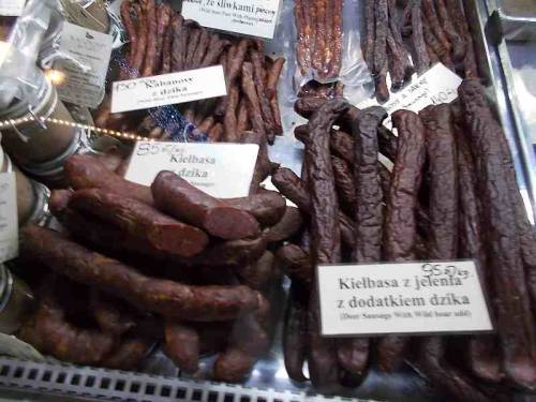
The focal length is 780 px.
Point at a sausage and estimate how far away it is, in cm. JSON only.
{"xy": [323, 232], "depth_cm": 65.0}
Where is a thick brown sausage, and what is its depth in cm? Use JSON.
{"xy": [137, 282], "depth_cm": 59.4}
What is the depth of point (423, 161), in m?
0.68
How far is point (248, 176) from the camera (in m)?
0.66
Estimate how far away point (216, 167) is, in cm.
66.4
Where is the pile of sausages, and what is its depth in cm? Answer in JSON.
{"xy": [157, 271], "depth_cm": 61.6}
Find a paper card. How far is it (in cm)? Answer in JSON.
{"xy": [401, 299], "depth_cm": 58.7}
